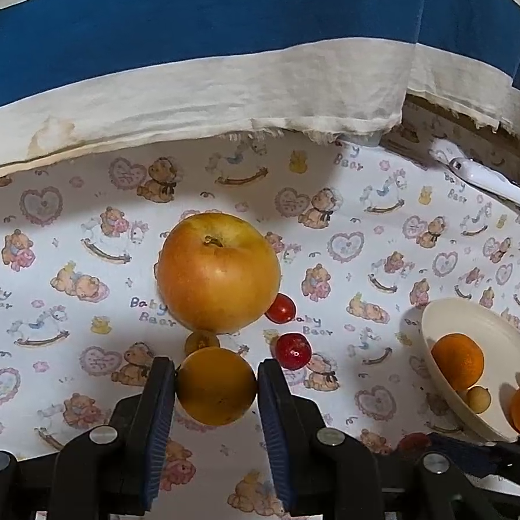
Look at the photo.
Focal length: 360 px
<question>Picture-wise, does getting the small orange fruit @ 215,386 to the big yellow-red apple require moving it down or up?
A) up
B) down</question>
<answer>A</answer>
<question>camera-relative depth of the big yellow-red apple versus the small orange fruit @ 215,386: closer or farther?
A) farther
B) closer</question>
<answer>A</answer>
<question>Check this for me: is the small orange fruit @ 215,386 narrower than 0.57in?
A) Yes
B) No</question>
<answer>B</answer>
